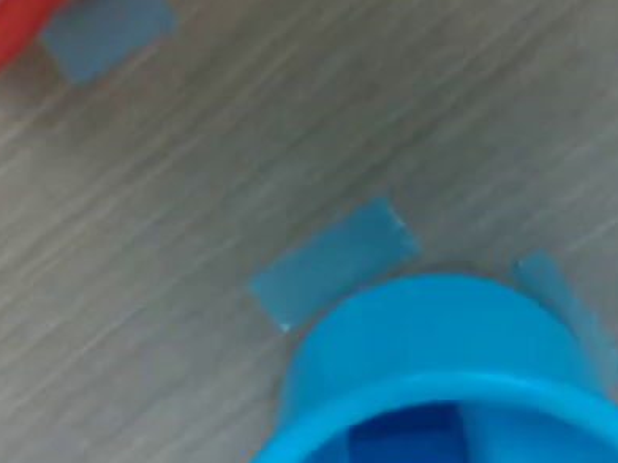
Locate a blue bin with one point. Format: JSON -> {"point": [440, 340]}
